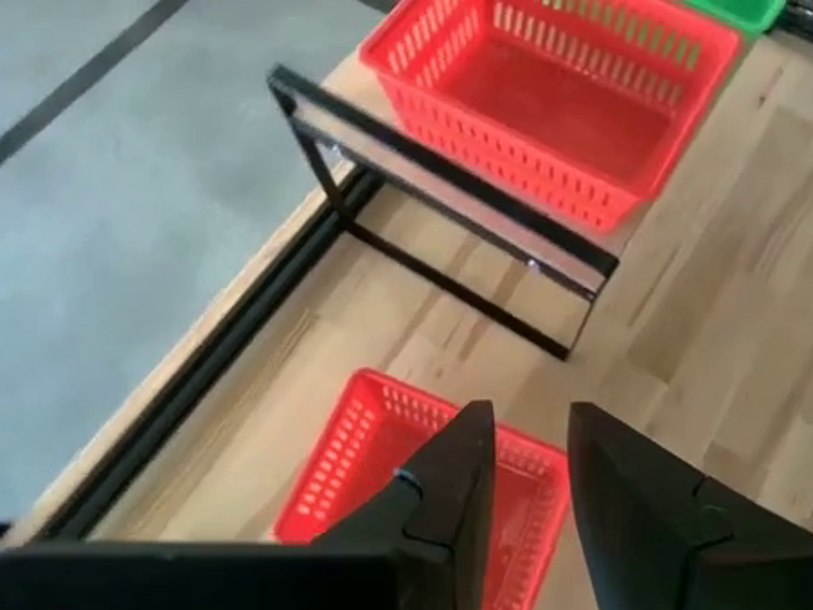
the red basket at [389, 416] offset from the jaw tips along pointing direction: 27 cm
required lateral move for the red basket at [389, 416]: Left
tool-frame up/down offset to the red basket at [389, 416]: Down by 14 cm
